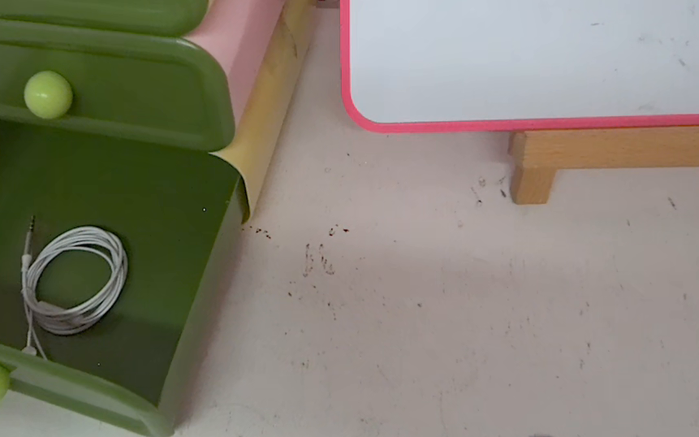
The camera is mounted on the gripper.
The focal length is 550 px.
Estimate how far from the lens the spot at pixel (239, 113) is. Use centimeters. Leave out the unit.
27.4

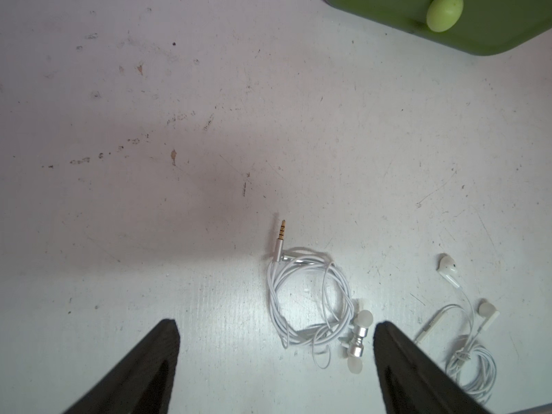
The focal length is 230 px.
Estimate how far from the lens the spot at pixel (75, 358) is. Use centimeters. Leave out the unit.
16.1

